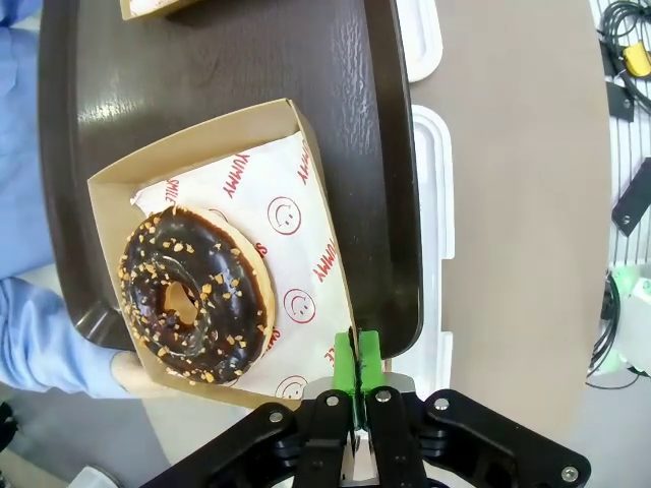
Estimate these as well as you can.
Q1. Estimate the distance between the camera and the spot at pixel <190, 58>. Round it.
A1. approx. 9 inches

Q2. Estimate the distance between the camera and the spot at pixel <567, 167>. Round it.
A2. approx. 15 inches

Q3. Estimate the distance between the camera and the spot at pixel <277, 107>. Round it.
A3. approx. 6 inches

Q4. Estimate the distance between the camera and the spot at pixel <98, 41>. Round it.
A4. approx. 9 inches

